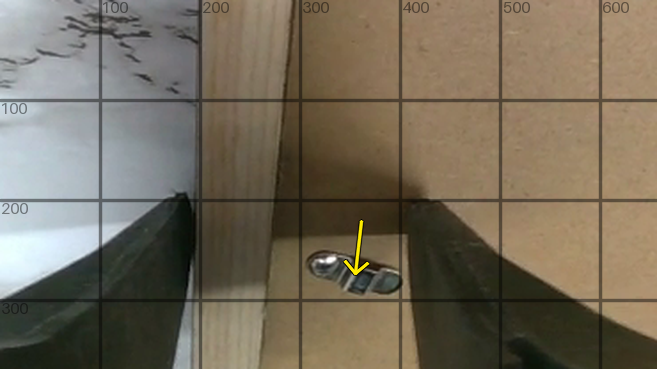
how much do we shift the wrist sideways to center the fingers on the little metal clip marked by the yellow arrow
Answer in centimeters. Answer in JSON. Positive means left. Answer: {"left_cm": -1.1}
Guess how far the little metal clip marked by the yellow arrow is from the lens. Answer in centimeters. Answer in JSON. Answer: {"answer_cm": 16.7}
